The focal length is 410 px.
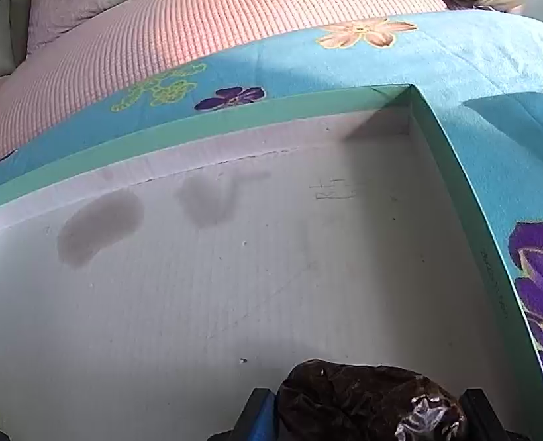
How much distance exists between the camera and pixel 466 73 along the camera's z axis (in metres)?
0.242

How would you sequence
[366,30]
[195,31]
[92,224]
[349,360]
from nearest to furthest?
[349,360], [92,224], [366,30], [195,31]

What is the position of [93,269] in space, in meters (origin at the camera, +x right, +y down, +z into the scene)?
(-0.092, 0.021, 0.193)

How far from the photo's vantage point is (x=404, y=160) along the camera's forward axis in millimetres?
192

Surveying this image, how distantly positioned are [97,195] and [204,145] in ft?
0.247

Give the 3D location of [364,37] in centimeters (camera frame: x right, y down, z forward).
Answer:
(6.7, -15.3, 30.5)

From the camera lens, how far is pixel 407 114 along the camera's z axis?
7.72 inches

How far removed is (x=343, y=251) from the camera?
0.163 m

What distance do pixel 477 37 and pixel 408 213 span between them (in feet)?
0.719

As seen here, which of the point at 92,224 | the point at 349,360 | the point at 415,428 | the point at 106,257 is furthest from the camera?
the point at 92,224

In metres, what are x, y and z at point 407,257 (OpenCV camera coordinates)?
(0.054, 0.014, 0.154)

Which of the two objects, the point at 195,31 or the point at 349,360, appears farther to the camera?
the point at 195,31

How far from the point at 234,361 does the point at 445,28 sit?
314 mm

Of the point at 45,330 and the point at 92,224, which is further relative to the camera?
the point at 92,224

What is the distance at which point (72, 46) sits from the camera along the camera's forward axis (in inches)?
19.65

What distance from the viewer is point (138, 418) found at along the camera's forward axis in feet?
0.444

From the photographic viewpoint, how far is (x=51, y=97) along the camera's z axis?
0.403 metres

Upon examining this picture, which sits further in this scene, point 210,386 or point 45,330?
point 45,330

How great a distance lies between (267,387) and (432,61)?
0.244 metres

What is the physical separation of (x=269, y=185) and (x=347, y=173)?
3.8 cm

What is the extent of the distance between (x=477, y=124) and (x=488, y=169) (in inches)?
1.58

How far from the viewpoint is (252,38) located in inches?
15.20

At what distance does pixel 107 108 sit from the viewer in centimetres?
32.0
